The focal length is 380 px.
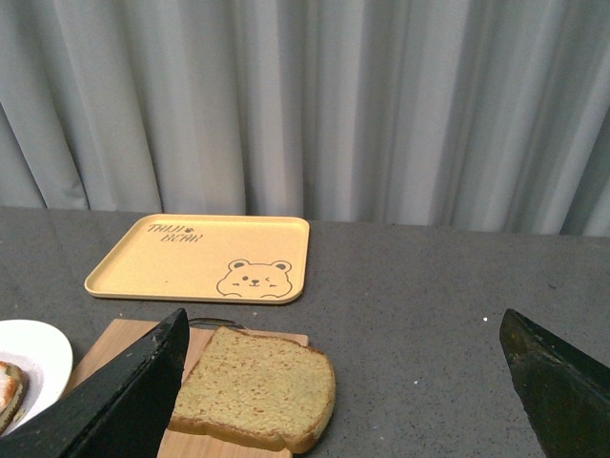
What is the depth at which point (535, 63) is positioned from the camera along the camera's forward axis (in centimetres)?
54.7

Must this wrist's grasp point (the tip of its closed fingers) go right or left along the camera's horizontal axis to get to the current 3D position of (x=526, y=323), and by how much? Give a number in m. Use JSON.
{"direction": "right", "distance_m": 0.045}

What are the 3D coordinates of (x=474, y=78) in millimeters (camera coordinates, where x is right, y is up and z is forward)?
(269, 247, 600)

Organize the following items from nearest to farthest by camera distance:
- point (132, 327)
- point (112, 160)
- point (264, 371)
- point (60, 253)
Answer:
point (264, 371) → point (132, 327) → point (60, 253) → point (112, 160)

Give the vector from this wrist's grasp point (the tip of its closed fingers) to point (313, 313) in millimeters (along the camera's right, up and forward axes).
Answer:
(2, -81, 393)

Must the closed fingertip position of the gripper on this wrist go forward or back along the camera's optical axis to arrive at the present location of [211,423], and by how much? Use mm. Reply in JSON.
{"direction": "forward", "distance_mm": 231}

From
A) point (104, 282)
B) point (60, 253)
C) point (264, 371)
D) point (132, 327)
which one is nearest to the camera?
point (264, 371)

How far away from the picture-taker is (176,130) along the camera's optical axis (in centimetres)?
64.9

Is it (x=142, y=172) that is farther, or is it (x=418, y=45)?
(x=142, y=172)

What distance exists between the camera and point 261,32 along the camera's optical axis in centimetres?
56.7

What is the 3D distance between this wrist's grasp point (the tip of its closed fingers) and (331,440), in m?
0.298

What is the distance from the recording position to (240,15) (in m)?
0.573

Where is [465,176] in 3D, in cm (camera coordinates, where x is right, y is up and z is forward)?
(29.1, 10.3, 68.8)

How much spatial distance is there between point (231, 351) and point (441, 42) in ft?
1.697

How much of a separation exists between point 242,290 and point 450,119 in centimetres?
42.1

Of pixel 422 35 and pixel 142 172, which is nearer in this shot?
pixel 422 35

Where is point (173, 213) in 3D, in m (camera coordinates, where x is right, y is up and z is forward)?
(-0.261, 0.041, 0.752)

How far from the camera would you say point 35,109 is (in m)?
0.637

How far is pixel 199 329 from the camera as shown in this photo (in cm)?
44.8

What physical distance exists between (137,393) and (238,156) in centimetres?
64.2

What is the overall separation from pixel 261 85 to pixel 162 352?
1.944ft

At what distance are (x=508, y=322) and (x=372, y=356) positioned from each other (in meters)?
0.355

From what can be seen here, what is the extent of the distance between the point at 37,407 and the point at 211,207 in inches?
16.73

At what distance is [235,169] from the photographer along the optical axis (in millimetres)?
691

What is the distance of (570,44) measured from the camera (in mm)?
552

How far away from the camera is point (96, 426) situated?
0.206 ft

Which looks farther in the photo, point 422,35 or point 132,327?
point 422,35
